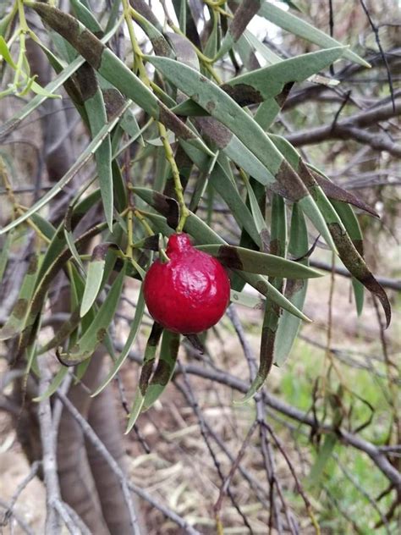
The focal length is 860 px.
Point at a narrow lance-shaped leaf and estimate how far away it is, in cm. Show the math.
Position in the image: (270, 306)
Edges: (249, 399), (282, 197)
Size in the image = sqrt((282 - 249)**2 + (399 - 197)**2) = 205 px
True size ~ 6.3 cm
Depth = focal length * true size / size in the image = 860 * 6.3 / 205 = 26.4 cm
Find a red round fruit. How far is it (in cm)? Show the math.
Position in the image: (186, 288)
Edges: (178, 234), (193, 333)
Size in the image = sqrt((193 - 178)**2 + (333 - 234)**2) = 100 px
True size ~ 2.8 cm
Depth = focal length * true size / size in the image = 860 * 2.8 / 100 = 24.1 cm
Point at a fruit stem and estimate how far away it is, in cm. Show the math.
Position in the image: (175, 178)
Edges: (161, 123), (182, 230)
Size in the image = sqrt((182 - 161)**2 + (230 - 123)**2) = 109 px
True size ~ 3.1 cm
Depth = focal length * true size / size in the image = 860 * 3.1 / 109 = 24.5 cm
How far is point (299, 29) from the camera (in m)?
0.31
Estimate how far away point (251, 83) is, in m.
0.24
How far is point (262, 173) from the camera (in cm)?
23.9
